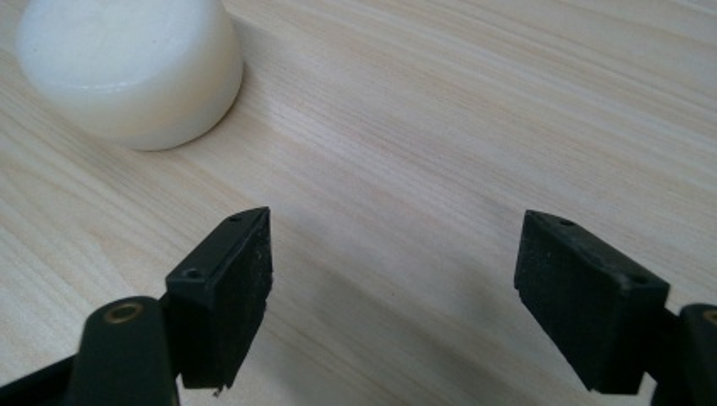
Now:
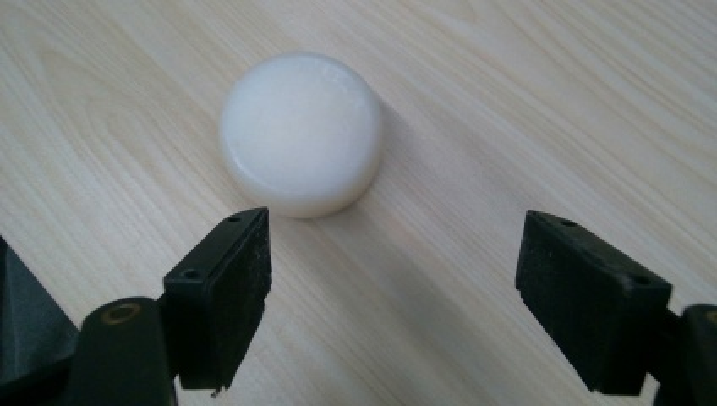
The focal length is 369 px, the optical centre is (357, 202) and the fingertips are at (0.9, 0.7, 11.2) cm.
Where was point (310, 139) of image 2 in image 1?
[125, 24]
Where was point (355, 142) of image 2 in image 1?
[182, 19]
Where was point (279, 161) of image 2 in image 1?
[88, 55]
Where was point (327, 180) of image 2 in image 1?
[149, 62]
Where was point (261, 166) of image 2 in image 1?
[65, 67]
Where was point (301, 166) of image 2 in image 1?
[116, 54]
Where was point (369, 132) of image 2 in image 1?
[198, 8]
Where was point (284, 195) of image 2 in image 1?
[100, 92]
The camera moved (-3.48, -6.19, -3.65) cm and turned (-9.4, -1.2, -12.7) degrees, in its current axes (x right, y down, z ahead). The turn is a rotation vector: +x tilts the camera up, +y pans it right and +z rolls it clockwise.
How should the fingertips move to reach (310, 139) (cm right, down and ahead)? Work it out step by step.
Same point in image 1: (125, 24)
Lens distortion: small
Corrected for the turn = (125, 24) rotated by (9.4, 1.2, 12.7) degrees = (166, -108)
Disparity in y = -108 - 139 = -247 px
Pixels from centre = -108 - 202 = -310 px
Depth = (focal length × move down - pixels from centre × move ahead) / disparity = (369 × (-6.19) - (-310) × (-3.65)) / (-247) = (-2284.11 - 1131.5) / (-247) = -3415.61 / (-247) = 13.8 cm
Right of the camera = (x - centre x) × depth / focal length = (310 - 357) × 13.8 / 369 = -1.8 cm
Down from the camera = (y - centre y) × depth / focal length = (139 - 202) × 13.8 / 369 = -2.4 cm
From the fingertips = (right, down, depth) - fingertips = (-1.8, -2.4, 13.8) - (0.9, 0.7, 11.2) = (-2.7, -3.1, 2.6) cm
Between the fingers? no
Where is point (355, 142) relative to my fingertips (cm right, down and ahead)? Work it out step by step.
Same point in image 1: (182, 19)
Lens distortion: small
Corrected for the turn = (182, 19) rotated by (9.4, 1.2, 12.7) degrees = (228, -100)
Disparity in y = -100 - 142 = -242 px
Pixels from centre = -100 - 202 = -302 px
Depth = (focal length × move down - pixels from centre × move ahead) / disparity = (369 × (-6.19) - (-302) × (-3.65)) / (-242) = (-2284.11 - 1102.3) / (-242) = -3386.41 / (-242) = 14.0 cm
Right of the camera = (x - centre x) × depth / focal length = (355 - 357) × 14.0 / 369 = -0.1 cm
Down from the camera = (y - centre y) × depth / focal length = (142 - 202) × 14.0 / 369 = -2.3 cm
From the fingertips = (right, down, depth) - fingertips = (-0.1, -2.3, 14.0) - (0.9, 0.7, 11.2) = (-1.0, -3.0, 2.8) cm
Between the fingers? no
